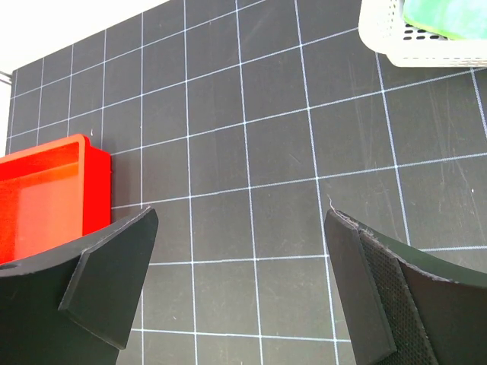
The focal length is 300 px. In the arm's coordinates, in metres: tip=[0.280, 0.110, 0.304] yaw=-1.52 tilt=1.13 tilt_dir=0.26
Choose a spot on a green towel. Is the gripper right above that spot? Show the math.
Green towel: at (455, 19)
Spot straight below the gripper: (329, 235)
Offset right in the picture ≈ 0.171 m
Offset up in the picture ≈ 0.259 m
Picture right, in the arm's axes = (cos(yaw), sin(yaw)) = (cos(-1.52), sin(-1.52)) = (0.051, -0.999)
Picture up, in the arm's axes = (-sin(yaw), cos(yaw)) = (0.999, 0.051)
Move = offset right × picture right + offset up × picture up = 0.171 × (0.051, -0.999) + 0.259 × (0.999, 0.051) = (0.267, -0.158) m
Goal = tip + move = (0.280, 0.110) + (0.267, -0.158) = (0.547, -0.048) m
Length of the move = √(0.267² + (-0.158)²) = 0.310 m
Lined up (within 0.02 m)? 0.310 ≥ 0.02, so no
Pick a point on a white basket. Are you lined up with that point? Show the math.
White basket: at (409, 47)
Spot straight below the gripper: (329, 235)
Offset right in the picture ≈ 0.110 m
Offset up in the picture ≈ 0.191 m
Picture right, in the arm's axes = (cos(yaw), sin(yaw)) = (cos(-1.52), sin(-1.52)) = (0.051, -0.999)
Picture up, in the arm's axes = (-sin(yaw), cos(yaw)) = (0.999, 0.051)
Move = offset right × picture right + offset up × picture up = 0.110 × (0.051, -0.999) + 0.191 × (0.999, 0.051) = (0.196, -0.100) m
Goal = tip + move = (0.280, 0.110) + (0.196, -0.100) = (0.476, 0.010) m
Length of the move = √(0.196² + (-0.100)²) = 0.220 m
Lined up (within 0.02 m)? 0.220 ≥ 0.02, so no
